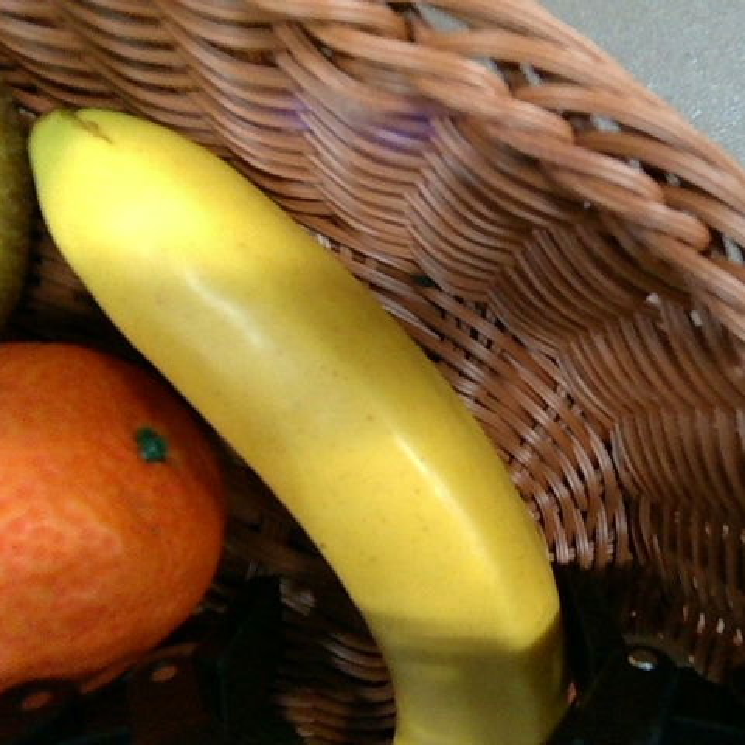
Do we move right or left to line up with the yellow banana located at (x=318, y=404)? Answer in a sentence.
Relative to the end effector, the yellow banana located at (x=318, y=404) falls on the left.
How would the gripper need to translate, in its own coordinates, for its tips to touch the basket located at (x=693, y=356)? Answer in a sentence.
Along the gripper's own axes, the basket located at (x=693, y=356) is offset from the fingertips by 53 mm to the right, 69 mm up and 46 mm back.
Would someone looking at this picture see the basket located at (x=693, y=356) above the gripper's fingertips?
Yes.
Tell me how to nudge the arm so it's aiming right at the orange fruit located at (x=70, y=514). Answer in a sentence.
Relative to where the gripper currently aims, the orange fruit located at (x=70, y=514) lies 56 mm to the left and 44 mm up.
